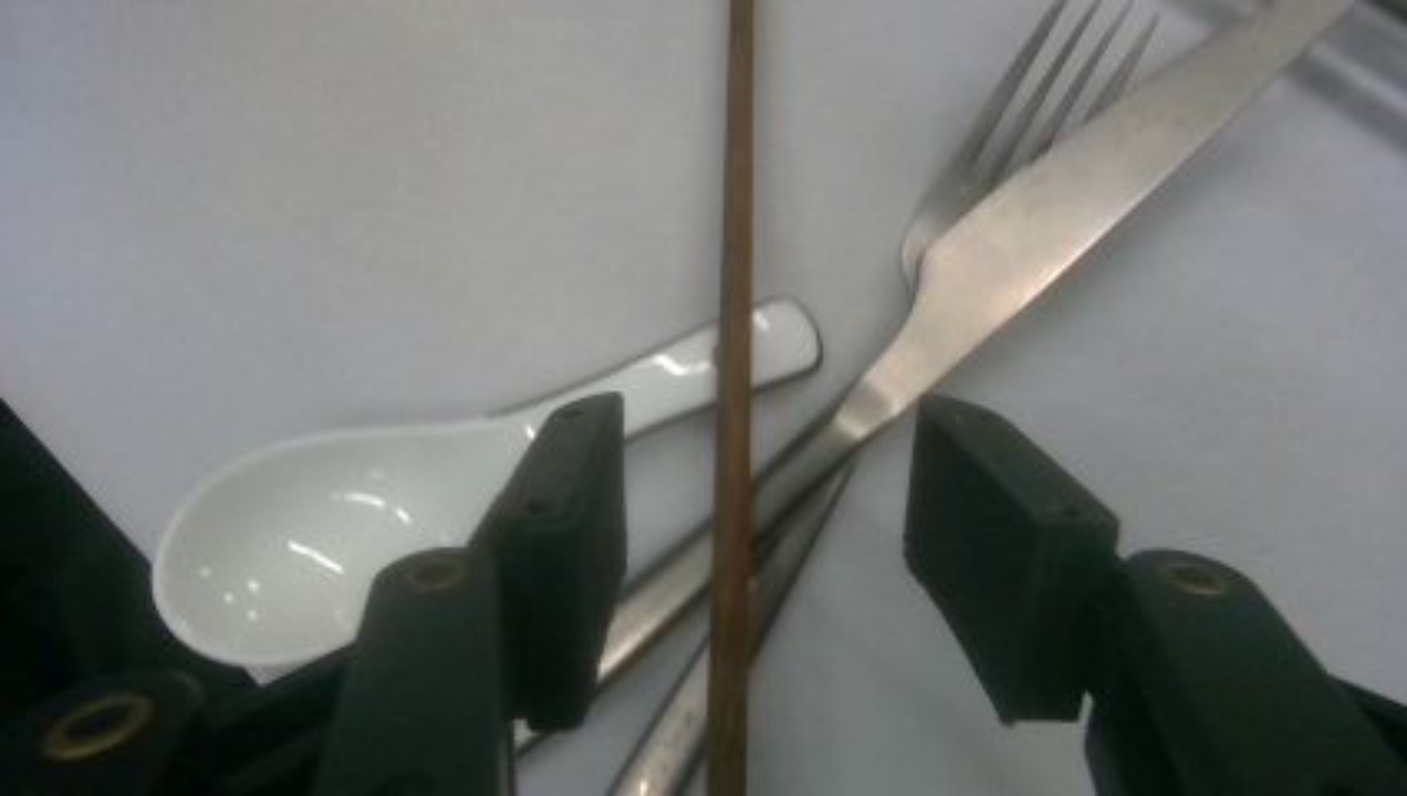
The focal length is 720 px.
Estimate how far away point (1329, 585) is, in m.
0.136
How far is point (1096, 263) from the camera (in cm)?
14.9
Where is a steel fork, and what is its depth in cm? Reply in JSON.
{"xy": [665, 754], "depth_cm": 14.0}
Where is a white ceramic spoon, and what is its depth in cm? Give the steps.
Pixel: (287, 532)
Edge pixels: (163, 616), (715, 340)
Apparent size = √((715 − 163)² + (616 − 340)²) = 617 px
Physical size ≈ 11.6 cm
Depth = focal length × physical size / apparent size = 720 × 11.6 / 617 = 13.5 cm
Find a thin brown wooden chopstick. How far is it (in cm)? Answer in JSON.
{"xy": [731, 638], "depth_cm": 13.8}
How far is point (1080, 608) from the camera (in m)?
0.071
